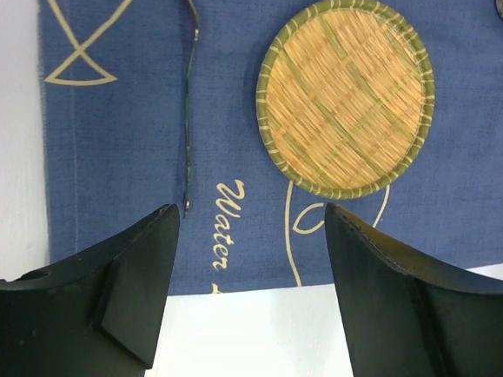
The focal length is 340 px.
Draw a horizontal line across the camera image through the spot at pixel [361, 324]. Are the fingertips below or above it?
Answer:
above
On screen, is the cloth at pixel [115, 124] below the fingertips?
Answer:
no
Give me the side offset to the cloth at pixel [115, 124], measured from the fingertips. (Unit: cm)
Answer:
10.9 centimeters left
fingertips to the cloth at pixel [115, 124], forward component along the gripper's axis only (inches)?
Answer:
4.8 inches
